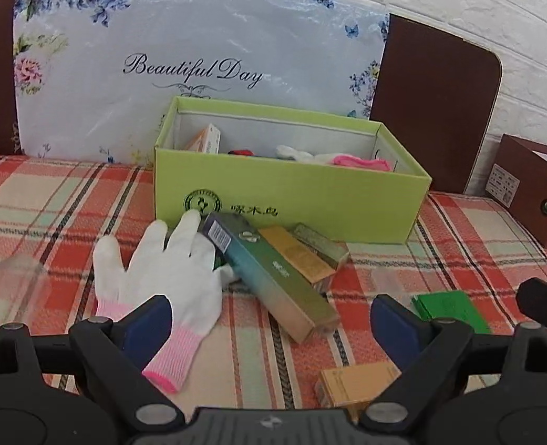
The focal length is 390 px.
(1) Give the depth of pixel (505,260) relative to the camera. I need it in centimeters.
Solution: 44.0 cm, roughly.
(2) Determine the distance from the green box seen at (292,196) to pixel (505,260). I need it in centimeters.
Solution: Best guess: 29.8 cm.
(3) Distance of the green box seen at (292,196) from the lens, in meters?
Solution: 0.376 m from the camera.
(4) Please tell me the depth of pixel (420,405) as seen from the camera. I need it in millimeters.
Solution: About 63 mm.
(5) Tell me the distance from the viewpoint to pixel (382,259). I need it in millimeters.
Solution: 407 mm, roughly.
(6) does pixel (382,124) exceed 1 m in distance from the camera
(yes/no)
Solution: no
